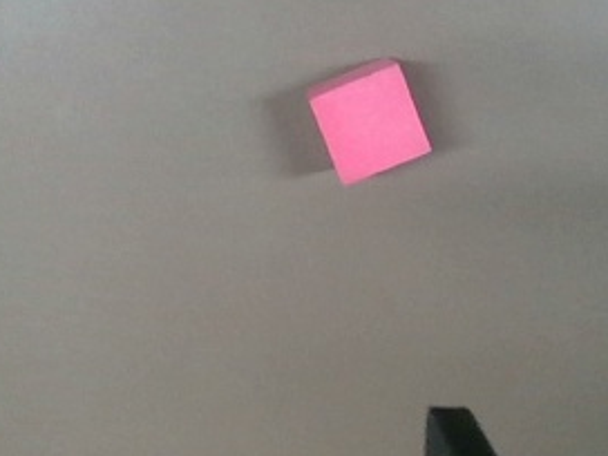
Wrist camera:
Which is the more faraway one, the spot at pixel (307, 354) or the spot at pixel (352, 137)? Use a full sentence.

Between the spot at pixel (307, 354) and the spot at pixel (352, 137), the object deeper in the scene is the spot at pixel (307, 354).

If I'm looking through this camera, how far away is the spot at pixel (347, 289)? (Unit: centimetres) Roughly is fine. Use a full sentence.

From the lens, the spot at pixel (347, 289) is about 63 centimetres away.

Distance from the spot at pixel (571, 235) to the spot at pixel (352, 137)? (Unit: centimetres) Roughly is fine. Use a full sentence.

The Euclidean distance from the spot at pixel (352, 137) to the spot at pixel (571, 235) measures 18 centimetres.

